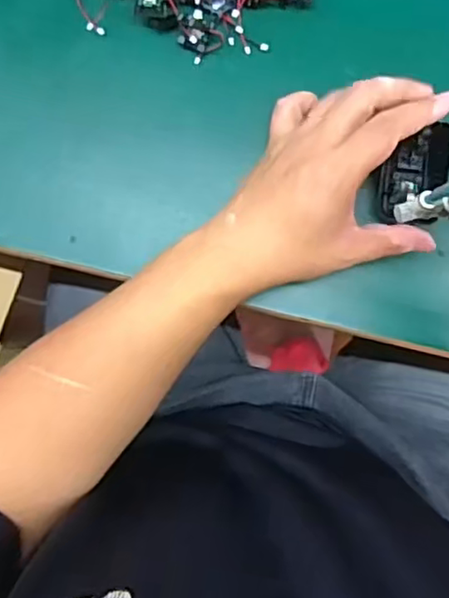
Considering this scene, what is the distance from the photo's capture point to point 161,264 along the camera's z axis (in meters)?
0.403

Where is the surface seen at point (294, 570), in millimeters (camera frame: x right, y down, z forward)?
(36, 135, 335)

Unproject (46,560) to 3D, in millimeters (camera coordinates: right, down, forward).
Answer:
(-84, 122, 321)

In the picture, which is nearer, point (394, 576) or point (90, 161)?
point (394, 576)

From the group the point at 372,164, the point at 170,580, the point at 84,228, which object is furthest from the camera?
the point at 84,228

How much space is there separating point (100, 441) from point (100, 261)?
12.2cm

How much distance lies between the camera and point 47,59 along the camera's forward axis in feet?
1.460

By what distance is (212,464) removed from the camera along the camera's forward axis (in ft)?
1.431

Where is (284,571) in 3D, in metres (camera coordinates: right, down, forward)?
(0.031, 0.135, 0.333)

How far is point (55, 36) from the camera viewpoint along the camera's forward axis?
443 millimetres

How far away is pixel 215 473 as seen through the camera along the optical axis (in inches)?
16.67

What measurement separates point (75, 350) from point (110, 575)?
0.431ft

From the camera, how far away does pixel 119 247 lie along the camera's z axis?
17.53 inches

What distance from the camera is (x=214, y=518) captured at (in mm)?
373

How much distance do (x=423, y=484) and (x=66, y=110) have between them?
41.4 cm

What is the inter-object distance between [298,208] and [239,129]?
0.329 ft

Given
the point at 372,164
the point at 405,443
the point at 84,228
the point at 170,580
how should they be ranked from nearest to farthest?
the point at 170,580 < the point at 372,164 < the point at 84,228 < the point at 405,443

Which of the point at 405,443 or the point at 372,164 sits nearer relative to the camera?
the point at 372,164

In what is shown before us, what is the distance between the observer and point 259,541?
35.6cm

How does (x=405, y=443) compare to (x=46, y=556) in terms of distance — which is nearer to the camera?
(x=46, y=556)

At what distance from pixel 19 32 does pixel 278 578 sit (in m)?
0.393

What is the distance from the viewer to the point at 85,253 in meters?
0.446

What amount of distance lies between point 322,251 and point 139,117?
0.561 feet
